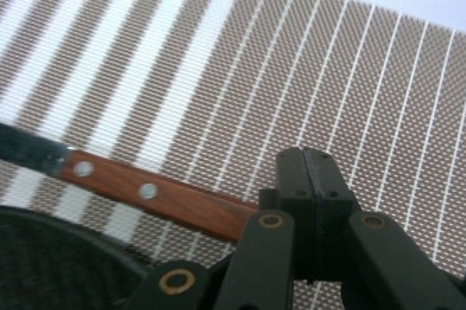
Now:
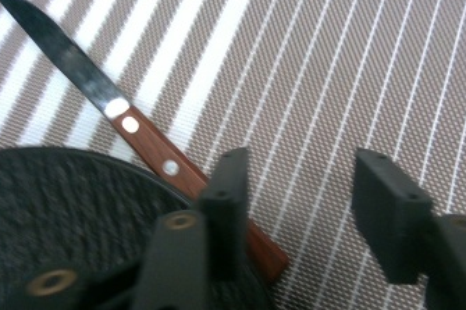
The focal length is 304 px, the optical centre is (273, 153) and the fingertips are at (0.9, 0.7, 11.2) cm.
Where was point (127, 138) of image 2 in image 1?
[82, 182]
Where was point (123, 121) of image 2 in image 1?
[73, 169]
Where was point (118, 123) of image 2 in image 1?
[67, 172]
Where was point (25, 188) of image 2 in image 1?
out of view
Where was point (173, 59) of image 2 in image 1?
[130, 103]
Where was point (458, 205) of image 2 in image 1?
[446, 242]
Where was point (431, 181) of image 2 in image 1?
[418, 217]
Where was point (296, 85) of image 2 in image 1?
[274, 118]
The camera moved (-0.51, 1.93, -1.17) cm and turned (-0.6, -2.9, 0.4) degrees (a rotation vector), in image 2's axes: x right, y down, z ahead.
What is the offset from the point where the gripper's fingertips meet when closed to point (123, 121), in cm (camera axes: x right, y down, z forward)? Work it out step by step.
In image 1: (73, 169)
Lens distortion: small
With the camera's turn undone = (73, 169) rotated by (0.6, 2.9, -0.4) degrees = (95, 167)
Shift in y = 167 - 121 = 46 px
Pixels from centre = 167 - 153 = 14 px
Depth = (focal length * move down - pixels from centre * move ahead) / shift = (304 * 1.93 - 14 * (-1.17)) / 46 = (586.72 - (-16.38)) / 46 = 603.1 / 46 = 13.1 cm
Right of the camera = (x - centre x) * depth / focal length = (123 - 273) * 13.1 / 304 = -6.5 cm
Down from the camera = (y - centre y) * depth / focal length = (121 - 153) * 13.1 / 304 = -1.4 cm
Offset = (right, down, depth) - fingertips = (-6.5, -1.4, 13.1) - (0.9, 0.7, 11.2) = (-7.4, -2.1, 1.9) cm
Is that point where the fingertips would close? no
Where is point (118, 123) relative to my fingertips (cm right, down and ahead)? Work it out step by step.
In image 1: (67, 172)
Lens distortion: small
With the camera's turn undone = (67, 172) rotated by (0.6, 2.9, -0.4) degrees = (89, 170)
Shift in y = 170 - 123 = 47 px
Pixels from centre = 170 - 153 = 17 px
Depth = (focal length * move down - pixels from centre * move ahead) / shift = (304 * 1.93 - 17 * (-1.17)) / 47 = (586.72 - (-19.89)) / 47 = 606.61 / 47 = 12.9 cm
Right of the camera = (x - centre x) * depth / focal length = (118 - 273) * 12.9 / 304 = -6.6 cm
Down from the camera = (y - centre y) * depth / focal length = (123 - 153) * 12.9 / 304 = -1.3 cm
Offset = (right, down, depth) - fingertips = (-6.6, -1.3, 12.9) - (0.9, 0.7, 11.2) = (-7.5, -2.0, 1.7) cm
Is that point where the fingertips would close? no
